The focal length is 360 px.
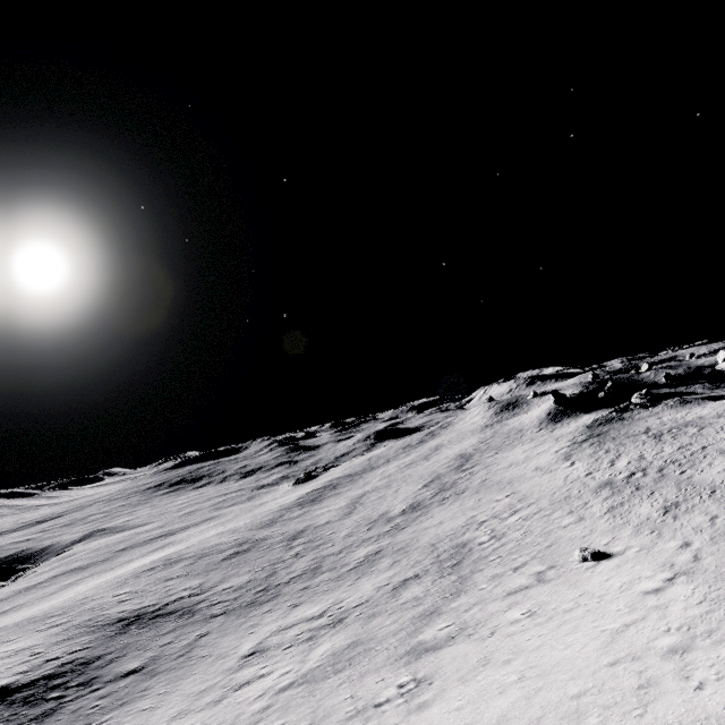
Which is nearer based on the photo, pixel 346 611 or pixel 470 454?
pixel 346 611

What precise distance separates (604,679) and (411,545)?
78.9 feet

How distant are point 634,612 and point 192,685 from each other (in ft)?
72.9

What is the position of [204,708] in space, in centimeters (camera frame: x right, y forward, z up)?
(-762, 1748, -1669)

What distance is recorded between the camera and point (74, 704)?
2059cm

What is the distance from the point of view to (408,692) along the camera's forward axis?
43.2 feet

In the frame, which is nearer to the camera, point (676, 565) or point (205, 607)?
point (676, 565)

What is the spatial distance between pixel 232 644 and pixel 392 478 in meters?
47.2

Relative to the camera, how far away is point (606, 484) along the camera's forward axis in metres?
29.7

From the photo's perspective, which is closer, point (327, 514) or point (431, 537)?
point (431, 537)

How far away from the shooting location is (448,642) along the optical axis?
1605 centimetres

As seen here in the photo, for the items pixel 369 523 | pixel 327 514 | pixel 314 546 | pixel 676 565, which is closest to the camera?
pixel 676 565

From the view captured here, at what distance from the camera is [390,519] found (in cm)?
4269

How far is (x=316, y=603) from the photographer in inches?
1056

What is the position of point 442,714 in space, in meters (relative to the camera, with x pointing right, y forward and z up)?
(2.50, 11.34, -11.00)

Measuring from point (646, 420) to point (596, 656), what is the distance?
4687 centimetres

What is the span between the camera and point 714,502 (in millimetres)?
20312

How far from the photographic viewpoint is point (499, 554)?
82.4 feet

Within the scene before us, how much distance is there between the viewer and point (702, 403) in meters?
46.7

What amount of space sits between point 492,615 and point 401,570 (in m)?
12.6

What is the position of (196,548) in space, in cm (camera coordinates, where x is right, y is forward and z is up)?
(-2416, 5278, -2713)

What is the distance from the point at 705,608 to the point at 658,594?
2.08m

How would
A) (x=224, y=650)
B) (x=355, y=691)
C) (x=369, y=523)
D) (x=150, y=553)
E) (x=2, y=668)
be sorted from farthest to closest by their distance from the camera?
(x=150, y=553), (x=369, y=523), (x=2, y=668), (x=224, y=650), (x=355, y=691)
